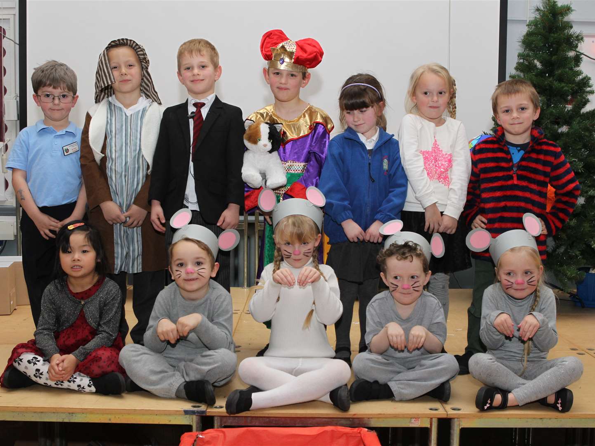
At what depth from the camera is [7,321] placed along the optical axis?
3482 mm

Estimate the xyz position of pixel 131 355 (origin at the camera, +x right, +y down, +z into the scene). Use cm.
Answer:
(-63, 50, 226)

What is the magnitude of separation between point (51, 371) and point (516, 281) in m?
1.80

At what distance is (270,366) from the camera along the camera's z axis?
2.30 metres

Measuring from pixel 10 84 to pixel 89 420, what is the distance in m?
3.33

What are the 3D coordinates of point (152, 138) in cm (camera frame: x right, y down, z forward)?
(-68, -40, 281)

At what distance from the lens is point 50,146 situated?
2846 mm

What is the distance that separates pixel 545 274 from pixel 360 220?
6.45 ft

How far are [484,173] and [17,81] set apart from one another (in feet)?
11.9

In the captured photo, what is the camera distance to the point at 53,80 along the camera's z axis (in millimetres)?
2768

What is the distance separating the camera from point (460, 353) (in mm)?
2892

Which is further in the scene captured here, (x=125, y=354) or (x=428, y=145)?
(x=428, y=145)

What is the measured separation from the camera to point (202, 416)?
2159mm

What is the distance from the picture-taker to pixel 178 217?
2.48 meters

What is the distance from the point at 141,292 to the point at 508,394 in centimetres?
171

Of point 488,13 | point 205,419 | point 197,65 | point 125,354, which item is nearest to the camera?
point 125,354

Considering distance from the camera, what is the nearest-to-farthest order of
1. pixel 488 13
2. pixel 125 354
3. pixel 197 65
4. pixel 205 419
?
pixel 125 354 < pixel 197 65 < pixel 205 419 < pixel 488 13

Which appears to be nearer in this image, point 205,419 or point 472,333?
point 472,333

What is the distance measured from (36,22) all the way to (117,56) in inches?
80.4

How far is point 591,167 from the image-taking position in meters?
3.72

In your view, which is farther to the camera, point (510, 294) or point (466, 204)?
point (466, 204)

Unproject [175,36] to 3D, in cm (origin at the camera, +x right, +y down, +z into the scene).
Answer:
(-90, -138, 441)

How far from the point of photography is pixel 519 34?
4680 mm
